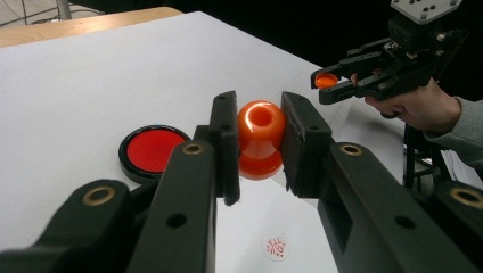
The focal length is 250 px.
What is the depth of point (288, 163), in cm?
9.4
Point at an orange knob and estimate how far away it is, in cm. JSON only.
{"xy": [260, 115], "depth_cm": 10.1}
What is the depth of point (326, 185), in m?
0.08
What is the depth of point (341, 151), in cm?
7.4
